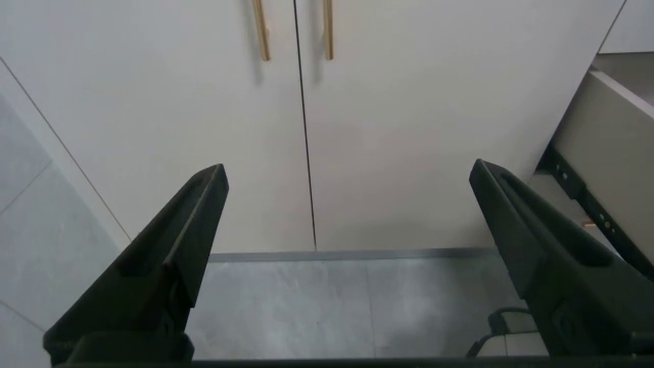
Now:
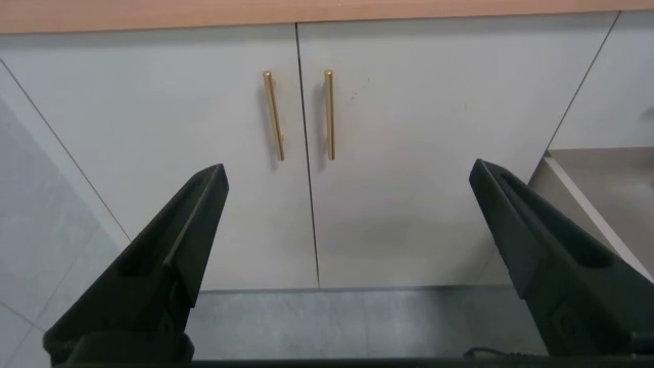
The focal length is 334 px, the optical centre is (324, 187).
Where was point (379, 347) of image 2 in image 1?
[385, 318]
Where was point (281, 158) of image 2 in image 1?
[266, 59]
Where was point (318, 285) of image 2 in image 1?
[315, 248]
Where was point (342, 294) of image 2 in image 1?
[342, 262]
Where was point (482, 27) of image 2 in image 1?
out of view
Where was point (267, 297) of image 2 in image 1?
[256, 266]
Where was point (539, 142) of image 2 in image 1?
[584, 40]
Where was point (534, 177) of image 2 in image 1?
[572, 97]
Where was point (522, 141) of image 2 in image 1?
[564, 38]
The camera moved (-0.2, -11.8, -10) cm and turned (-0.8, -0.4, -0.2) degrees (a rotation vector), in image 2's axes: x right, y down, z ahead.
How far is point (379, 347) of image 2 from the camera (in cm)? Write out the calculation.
Match in image 1: (385, 318)
Lens distortion: small
With the camera's turn undone = (385, 318) rotated by (0.8, 0.4, 0.2) degrees = (387, 313)
Disparity in y = 313 - 347 = -34 px
Pixels from centre = 313 - 187 = 126 px
Depth = (focal length · move down - pixels from centre · move ahead) / disparity = (334 · (-11.8) - 126 · (-10)) / (-34) = (-3941.2 - (-1260)) / (-34) = -2681.2 / (-34) = 78.9 cm
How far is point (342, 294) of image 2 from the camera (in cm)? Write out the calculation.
Match in image 1: (342, 262)
Lens distortion: small
With the camera's turn undone = (342, 262) rotated by (0.8, 0.4, 0.2) degrees = (344, 257)
Disparity in y = 257 - 294 = -37 px
Pixels from centre = 257 - 187 = 70 px
Depth = (focal length · move down - pixels from centre · move ahead) / disparity = (334 · (-11.8) - 70 · (-10)) / (-37) = (-3941.2 - (-700)) / (-37) = -3241.2 / (-37) = 87.6 cm
